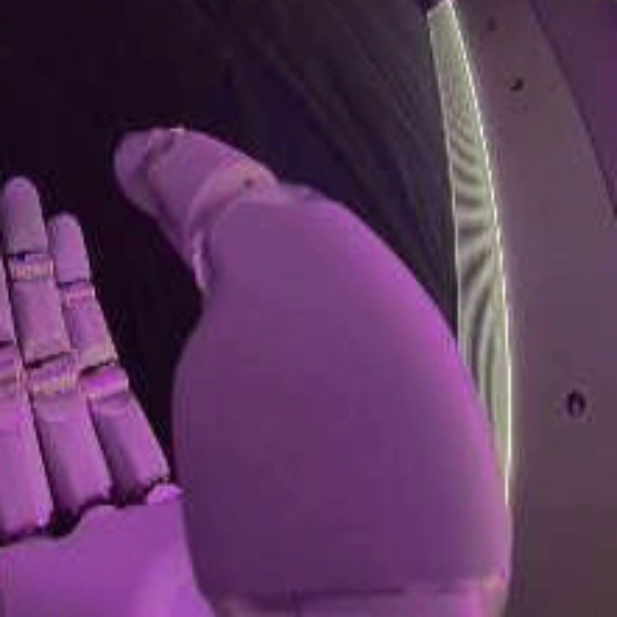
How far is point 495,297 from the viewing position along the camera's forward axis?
170.9 centimetres

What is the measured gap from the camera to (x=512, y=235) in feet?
5.70

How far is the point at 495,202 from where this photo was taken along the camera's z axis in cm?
185.6

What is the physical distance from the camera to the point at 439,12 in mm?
2512

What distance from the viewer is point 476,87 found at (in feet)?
6.97

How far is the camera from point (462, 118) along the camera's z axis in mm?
2147

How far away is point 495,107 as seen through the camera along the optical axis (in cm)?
198.7

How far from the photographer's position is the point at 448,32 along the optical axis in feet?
7.88

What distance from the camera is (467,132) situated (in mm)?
2087
